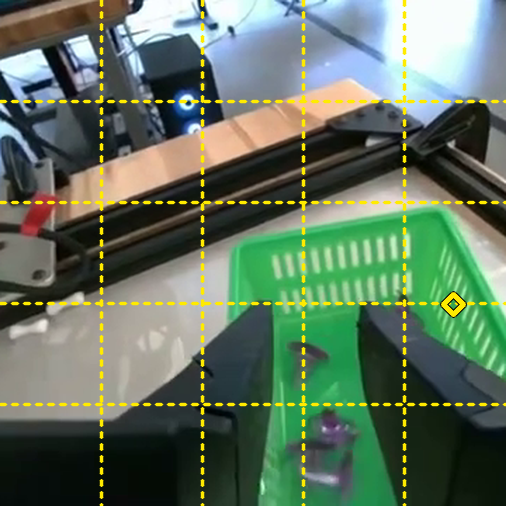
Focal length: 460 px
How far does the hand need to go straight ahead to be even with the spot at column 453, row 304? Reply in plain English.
Along where the gripper points, the separation between its tips and the spot at column 453, row 304 is 0.101 meters.
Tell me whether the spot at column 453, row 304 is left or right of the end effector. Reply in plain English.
In the photo, the spot at column 453, row 304 is found to the right of the gripper.
